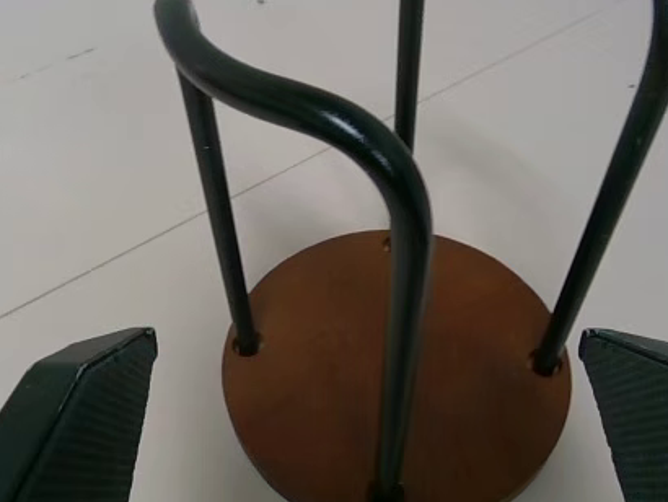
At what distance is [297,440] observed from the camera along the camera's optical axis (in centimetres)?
17.3

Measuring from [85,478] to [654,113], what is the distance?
0.110 meters

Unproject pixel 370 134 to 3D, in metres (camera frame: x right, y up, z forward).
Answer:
(0.005, 0.015, 0.084)

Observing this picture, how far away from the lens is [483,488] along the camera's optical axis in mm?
161

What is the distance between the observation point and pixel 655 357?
83 millimetres

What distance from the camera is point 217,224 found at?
15.3 centimetres

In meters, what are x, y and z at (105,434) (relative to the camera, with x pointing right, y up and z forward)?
(-0.028, -0.023, 0.077)

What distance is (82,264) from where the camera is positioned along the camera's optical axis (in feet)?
0.792

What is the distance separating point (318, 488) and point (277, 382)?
3.5cm

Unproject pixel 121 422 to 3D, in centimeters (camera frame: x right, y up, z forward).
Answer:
(-2.9, -2.3, 8.4)

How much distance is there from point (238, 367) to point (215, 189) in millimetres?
68

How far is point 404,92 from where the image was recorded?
0.192 metres

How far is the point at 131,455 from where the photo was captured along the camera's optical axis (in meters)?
0.088

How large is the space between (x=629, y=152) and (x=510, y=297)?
0.271 ft

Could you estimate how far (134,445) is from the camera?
90 mm

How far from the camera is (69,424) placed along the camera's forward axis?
0.067 m

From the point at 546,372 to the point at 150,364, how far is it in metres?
0.119

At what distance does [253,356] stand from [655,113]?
12.4 centimetres
